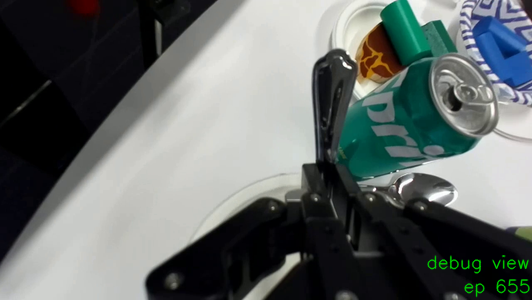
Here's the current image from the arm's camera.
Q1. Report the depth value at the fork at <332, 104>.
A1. 15.7 centimeters

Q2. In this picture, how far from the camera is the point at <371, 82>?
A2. 32.2 centimeters

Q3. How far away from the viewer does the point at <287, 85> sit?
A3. 29.5 centimeters

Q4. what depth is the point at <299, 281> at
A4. 8.5 centimeters

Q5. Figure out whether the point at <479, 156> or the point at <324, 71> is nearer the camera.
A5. the point at <324, 71>

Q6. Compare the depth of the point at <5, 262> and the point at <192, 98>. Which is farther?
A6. the point at <192, 98>

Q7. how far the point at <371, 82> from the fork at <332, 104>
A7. 18.8 centimeters

